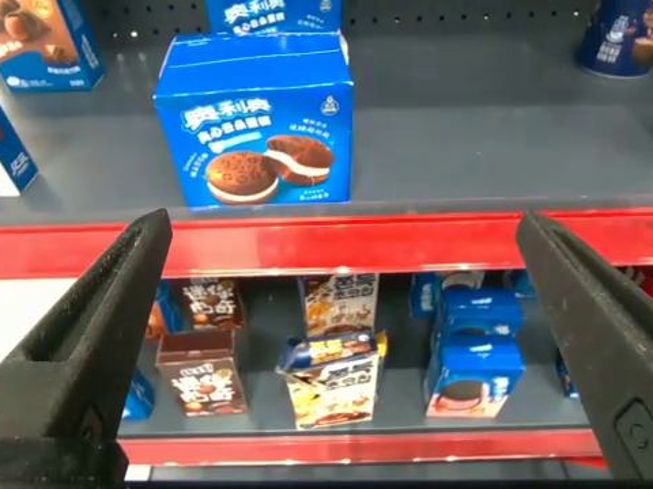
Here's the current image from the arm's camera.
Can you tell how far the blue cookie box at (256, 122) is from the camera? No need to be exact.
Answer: 24 centimetres
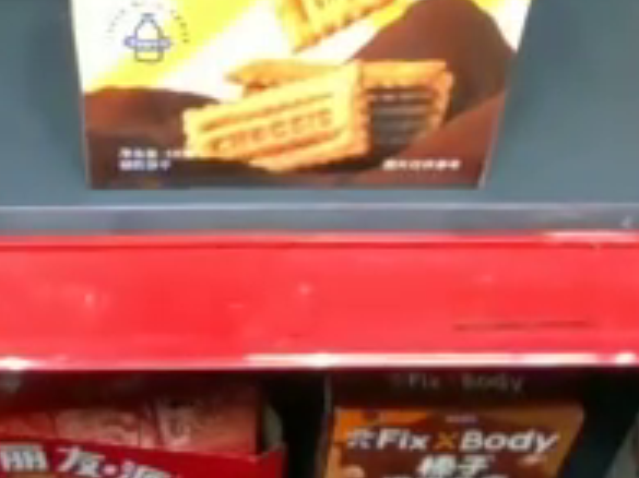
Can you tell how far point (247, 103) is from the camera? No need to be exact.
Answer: 27 centimetres
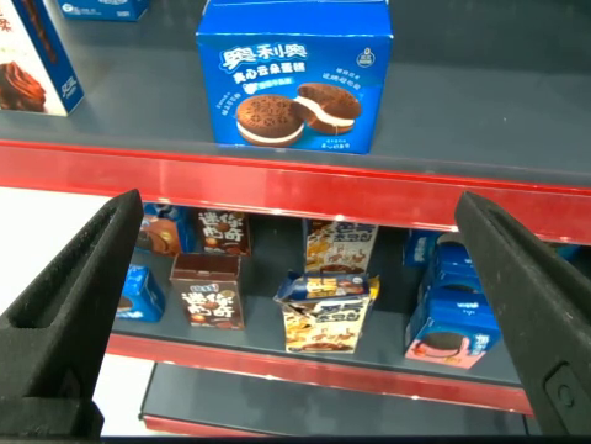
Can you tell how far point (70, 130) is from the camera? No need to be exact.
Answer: 29 centimetres
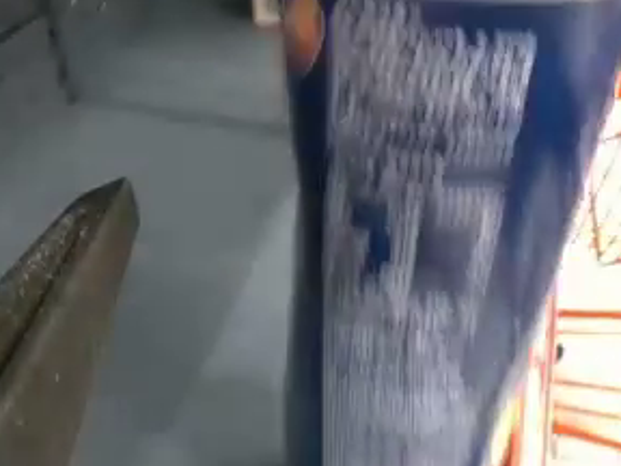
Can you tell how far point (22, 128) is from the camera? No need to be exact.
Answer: 44 centimetres
